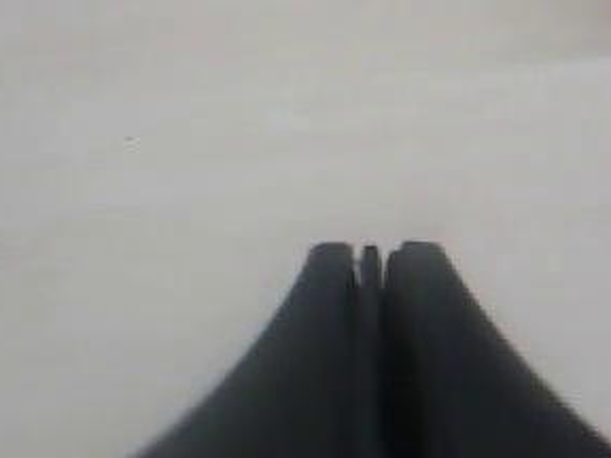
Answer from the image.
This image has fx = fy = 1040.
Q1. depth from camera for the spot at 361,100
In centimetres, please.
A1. About 49.2 cm

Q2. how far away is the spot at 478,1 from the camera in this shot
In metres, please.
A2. About 0.552 m

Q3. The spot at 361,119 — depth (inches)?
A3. About 18.9 in

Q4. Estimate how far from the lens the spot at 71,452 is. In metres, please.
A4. About 0.358 m

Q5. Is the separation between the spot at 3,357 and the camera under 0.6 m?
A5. Yep

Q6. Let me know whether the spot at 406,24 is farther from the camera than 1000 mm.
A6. Nope

